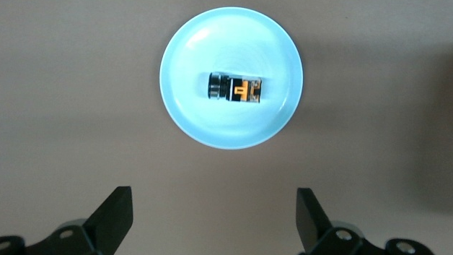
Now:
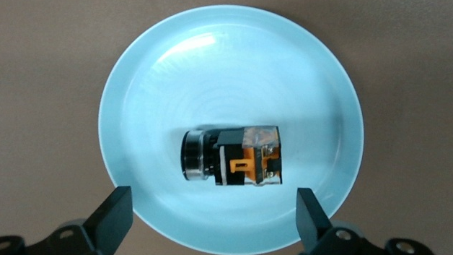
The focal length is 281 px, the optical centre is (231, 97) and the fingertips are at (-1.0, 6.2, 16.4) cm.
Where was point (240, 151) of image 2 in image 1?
[240, 82]
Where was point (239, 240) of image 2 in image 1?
[231, 139]
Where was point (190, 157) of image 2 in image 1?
[213, 86]
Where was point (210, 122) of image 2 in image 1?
[222, 71]
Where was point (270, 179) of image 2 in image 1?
[254, 100]
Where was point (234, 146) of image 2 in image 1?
[238, 79]
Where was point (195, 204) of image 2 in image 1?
[211, 114]
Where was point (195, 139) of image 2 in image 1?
[216, 76]
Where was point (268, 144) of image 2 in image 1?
[255, 80]
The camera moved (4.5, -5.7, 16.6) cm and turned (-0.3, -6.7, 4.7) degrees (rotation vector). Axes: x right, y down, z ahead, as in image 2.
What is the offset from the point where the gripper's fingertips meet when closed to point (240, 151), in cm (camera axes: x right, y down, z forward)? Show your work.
In image 1: (240, 82)
Lens distortion: small
Corrected for the turn = (240, 82) rotated by (0.3, 6.7, -4.7) degrees = (272, 78)
Parallax in y = 78 − 151 = -73 px
Pixels from centre = 78 − 97 = -19 px
Depth = (focal length × move down − pixels from centre × move ahead) / parallax = (281 × (-5.7) − (-19) × 16.6) / (-73) = (-1601.7 − (-315.4)) / (-73) = -1286.3 / (-73) = 17.6 cm
Right of the camera = (x − centre x) × depth / focal length = (240 − 231) × 17.6 / 281 = 0.6 cm
Down from the camera = (y − centre y) × depth / focal length = (151 − 97) × 17.6 / 281 = 3.4 cm
From the fingertips = (right, down, depth) − fingertips = (0.6, 3.4, 17.6) − (-1.0, 6.2, 16.4) = (1.6, -2.8, 1.2) cm
Between the fingers? no
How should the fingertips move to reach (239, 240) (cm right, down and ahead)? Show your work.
In image 1: (231, 139)
Lens distortion: small
Corrected for the turn = (231, 139) rotated by (0.3, 6.7, -4.7) degrees = (267, 136)
Parallax in y = 136 − 240 = -104 px
Pixels from centre = 136 − 97 = 39 px
Depth = (focal length × move down − pixels from centre × move ahead) / parallax = (281 × (-5.7) − 39 × 16.6) / (-104) = (-1601.7 − 647.4) / (-104) = -2249.1 / (-104) = 21.6 cm
Right of the camera = (x − centre x) × depth / focal length = (239 − 231) × 21.6 / 281 = 0.6 cm
Down from the camera = (y − centre y) × depth / focal length = (240 − 97) × 21.6 / 281 = 11.0 cm
From the fingertips = (right, down, depth) − fingertips = (0.6, 11.0, 21.6) − (-1.0, 6.2, 16.4) = (1.6, 4.8, 5.2) cm
Between the fingers? no
